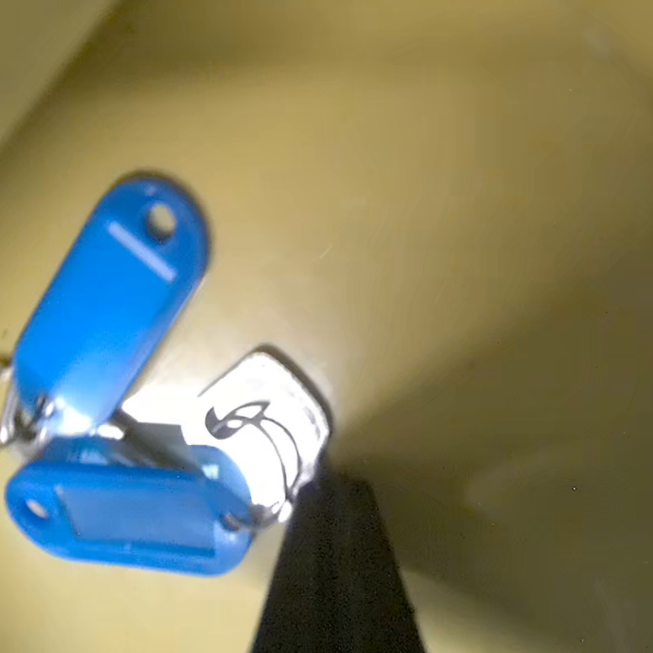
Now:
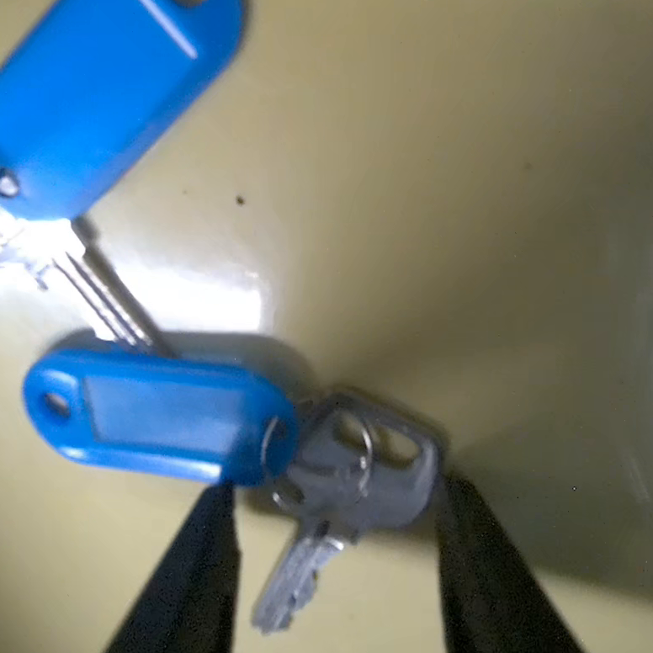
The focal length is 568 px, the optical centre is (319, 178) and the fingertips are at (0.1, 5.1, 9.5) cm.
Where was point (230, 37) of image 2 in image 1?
[198, 256]
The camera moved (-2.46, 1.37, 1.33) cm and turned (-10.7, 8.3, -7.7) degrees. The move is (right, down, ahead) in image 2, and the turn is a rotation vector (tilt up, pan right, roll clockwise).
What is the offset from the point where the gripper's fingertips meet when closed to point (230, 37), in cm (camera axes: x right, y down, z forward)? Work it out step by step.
Match in image 1: (198, 256)
Lens distortion: small
Corrected for the turn = (198, 256) rotated by (10.7, -8.3, 7.7) degrees = (107, 127)
Disparity in x = 107 - 230 = -123 px
Pixels from centre = 107 - 319 = -212 px
Depth = (focal length · move right - pixels from centre · move ahead) / disparity = (568 · (-2.46) - (-212) · 1.33) / (-123) = (-1397.28 - (-281.96)) / (-123) = -1115.32 / (-123) = 9.1 cm
Right of the camera ≈ -1.4 cm
Down from the camera ≈ -2.1 cm
Offset = (right, down, depth) - fingertips = (-1.4, -2.1, 9.1) - (0.1, 5.1, 9.5) = (-1.5, -7.2, -0.4) cm
Is that point where the fingertips would close? no
